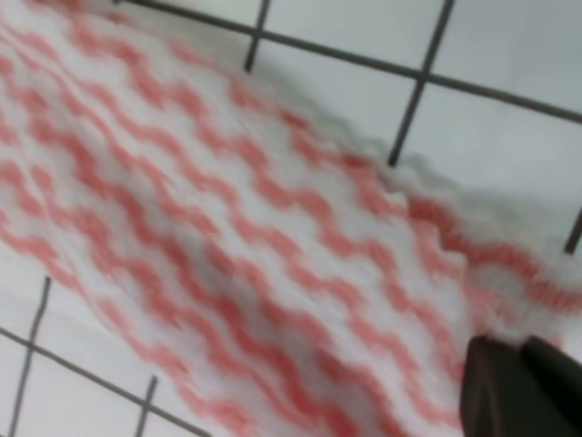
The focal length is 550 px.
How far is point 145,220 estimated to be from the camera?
0.558 feet

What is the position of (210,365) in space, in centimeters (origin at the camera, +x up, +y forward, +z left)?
(-3.9, 16.4, 2.1)

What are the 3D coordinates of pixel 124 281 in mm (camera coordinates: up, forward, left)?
(-14, 169, 48)

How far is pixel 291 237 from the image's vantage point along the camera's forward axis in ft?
0.505

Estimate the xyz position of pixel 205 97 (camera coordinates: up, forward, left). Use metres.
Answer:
(0.039, 0.159, 0.022)

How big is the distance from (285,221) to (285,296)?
0.071ft

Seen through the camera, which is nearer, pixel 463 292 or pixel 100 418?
pixel 463 292

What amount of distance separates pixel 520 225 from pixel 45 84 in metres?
0.147

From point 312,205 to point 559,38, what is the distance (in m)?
0.073

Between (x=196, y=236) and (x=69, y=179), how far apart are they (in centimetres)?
4.5

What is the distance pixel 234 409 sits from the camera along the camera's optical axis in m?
0.163

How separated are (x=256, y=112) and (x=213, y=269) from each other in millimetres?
48

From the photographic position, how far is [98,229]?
17.1cm

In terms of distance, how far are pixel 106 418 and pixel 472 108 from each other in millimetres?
161

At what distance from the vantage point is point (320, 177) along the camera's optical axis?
0.152 meters

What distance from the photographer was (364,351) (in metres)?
0.152

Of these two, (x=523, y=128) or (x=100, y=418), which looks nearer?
(x=523, y=128)

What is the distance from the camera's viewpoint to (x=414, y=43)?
150 mm

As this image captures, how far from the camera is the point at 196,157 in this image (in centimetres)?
16.1

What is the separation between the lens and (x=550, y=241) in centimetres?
14.6

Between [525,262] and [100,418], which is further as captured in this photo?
[100,418]
